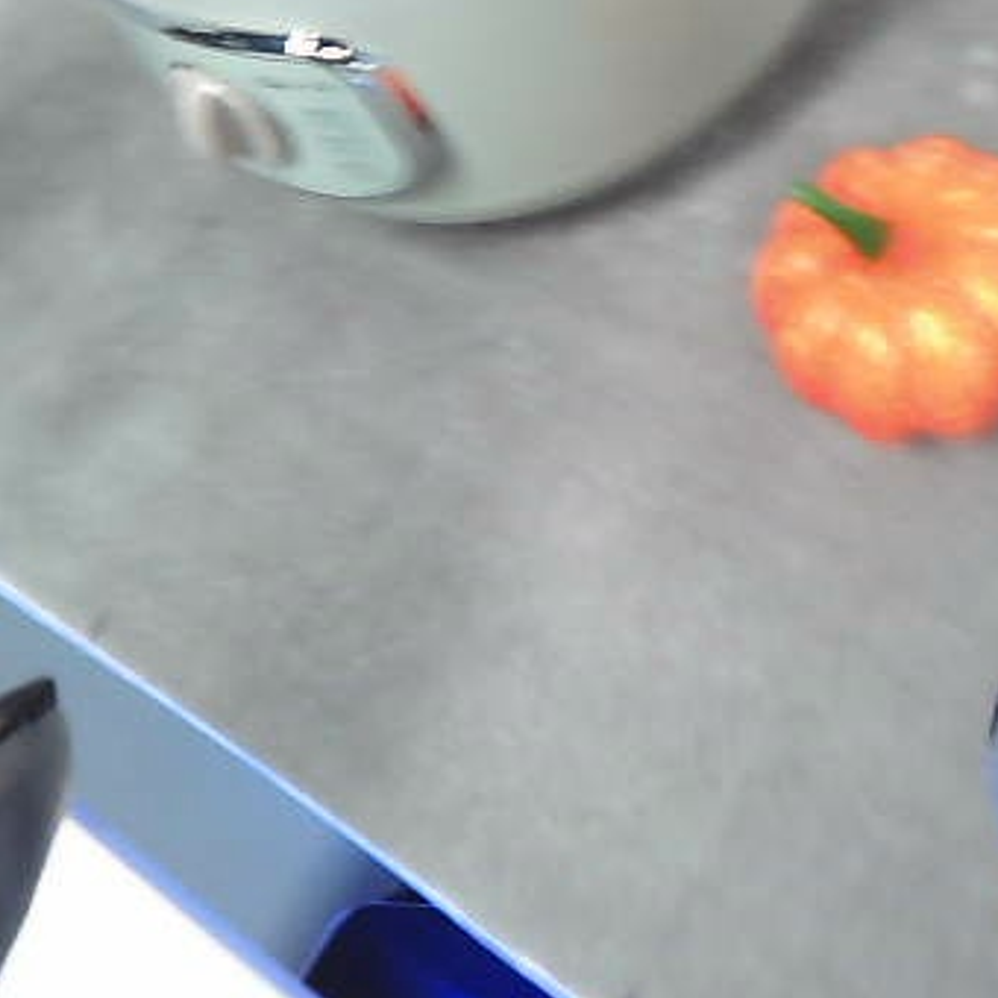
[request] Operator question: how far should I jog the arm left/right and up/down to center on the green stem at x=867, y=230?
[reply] right: 8.8 centimetres, up: 0.3 centimetres
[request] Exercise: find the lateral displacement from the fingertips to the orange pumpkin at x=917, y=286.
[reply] right: 10.0 centimetres
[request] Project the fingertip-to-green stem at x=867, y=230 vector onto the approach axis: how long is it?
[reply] 22.9 centimetres
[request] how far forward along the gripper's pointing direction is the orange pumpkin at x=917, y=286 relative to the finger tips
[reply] 22.0 centimetres
